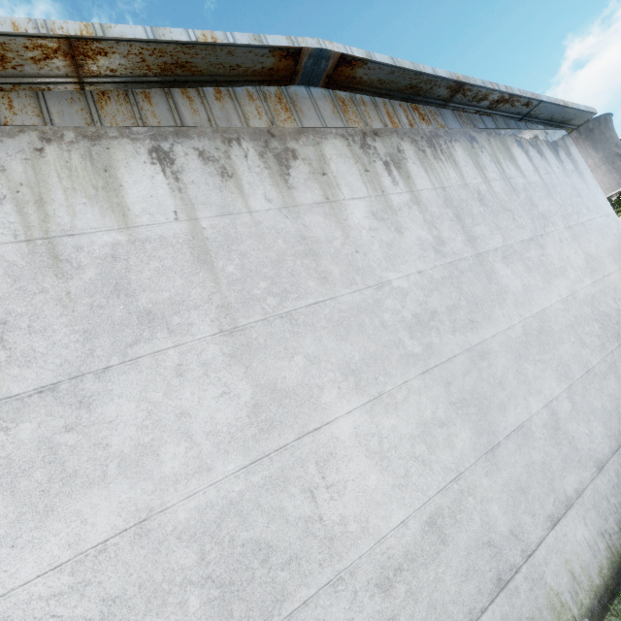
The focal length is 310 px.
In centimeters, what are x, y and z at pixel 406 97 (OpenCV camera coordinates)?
(183, -409, 596)

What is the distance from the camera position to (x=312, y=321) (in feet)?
12.6

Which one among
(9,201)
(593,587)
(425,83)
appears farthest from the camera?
(425,83)

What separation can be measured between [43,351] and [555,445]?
22.1ft

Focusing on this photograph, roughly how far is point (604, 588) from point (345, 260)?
19.3ft

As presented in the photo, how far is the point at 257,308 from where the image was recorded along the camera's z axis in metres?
3.62

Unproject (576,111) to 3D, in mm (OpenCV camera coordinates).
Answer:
(6889, -5158, 8031)

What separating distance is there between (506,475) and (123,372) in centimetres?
498

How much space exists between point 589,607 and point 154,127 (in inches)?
331

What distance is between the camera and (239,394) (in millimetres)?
3252

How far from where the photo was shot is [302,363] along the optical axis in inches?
143

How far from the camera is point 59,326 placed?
2.83 m

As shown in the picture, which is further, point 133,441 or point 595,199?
point 595,199

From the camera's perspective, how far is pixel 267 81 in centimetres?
468

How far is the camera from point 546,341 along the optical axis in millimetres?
5535

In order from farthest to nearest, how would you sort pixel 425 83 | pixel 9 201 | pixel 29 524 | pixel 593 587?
1. pixel 425 83
2. pixel 593 587
3. pixel 9 201
4. pixel 29 524

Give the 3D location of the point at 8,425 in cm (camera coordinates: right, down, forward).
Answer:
(-243, 93, 250)

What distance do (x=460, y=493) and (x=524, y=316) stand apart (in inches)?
130

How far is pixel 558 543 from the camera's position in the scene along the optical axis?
4281 millimetres

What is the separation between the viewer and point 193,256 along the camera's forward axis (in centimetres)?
351

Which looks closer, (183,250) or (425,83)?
(183,250)

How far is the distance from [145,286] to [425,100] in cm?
634

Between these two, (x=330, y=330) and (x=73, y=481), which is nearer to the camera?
(x=73, y=481)
